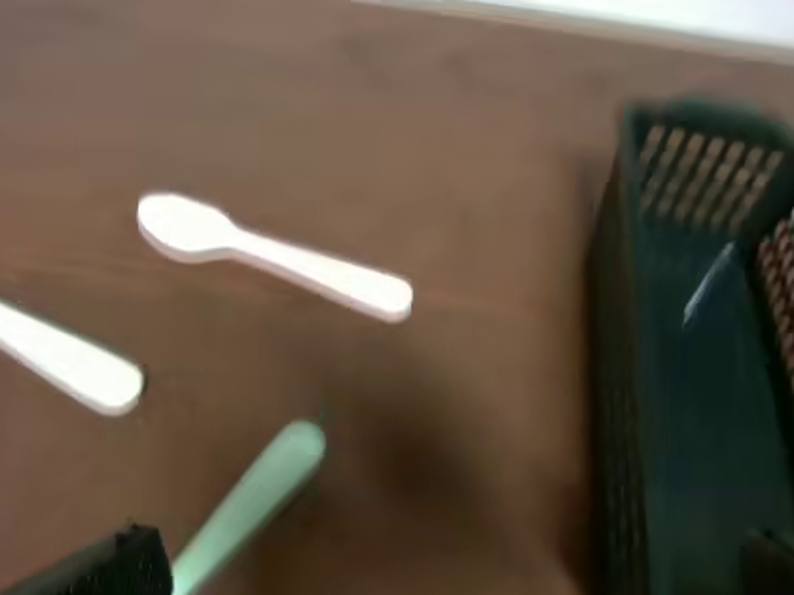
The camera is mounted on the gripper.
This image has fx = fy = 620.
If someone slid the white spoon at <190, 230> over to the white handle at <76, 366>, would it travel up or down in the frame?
down
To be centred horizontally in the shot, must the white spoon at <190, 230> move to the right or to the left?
right
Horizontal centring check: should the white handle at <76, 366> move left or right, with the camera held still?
right
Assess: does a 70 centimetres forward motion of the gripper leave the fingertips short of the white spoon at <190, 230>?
no
